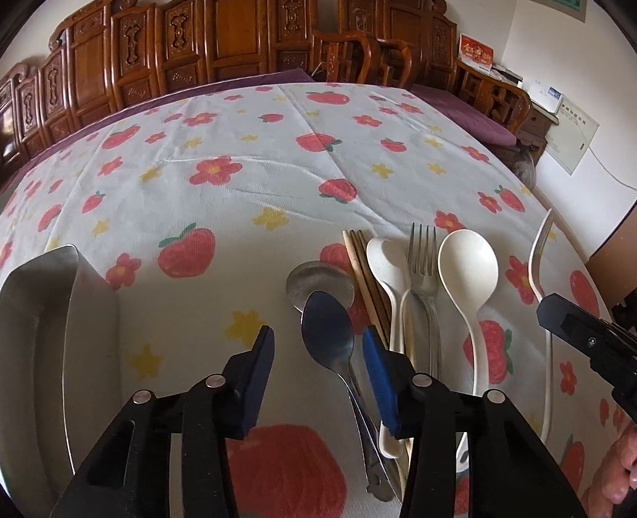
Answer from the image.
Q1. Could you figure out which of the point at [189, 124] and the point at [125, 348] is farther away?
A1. point at [189, 124]

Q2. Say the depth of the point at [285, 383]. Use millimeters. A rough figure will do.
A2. 130

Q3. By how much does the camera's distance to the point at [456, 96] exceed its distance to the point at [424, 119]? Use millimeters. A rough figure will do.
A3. 593

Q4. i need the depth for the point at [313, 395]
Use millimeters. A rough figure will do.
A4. 127

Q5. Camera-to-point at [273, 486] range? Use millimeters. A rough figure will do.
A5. 93

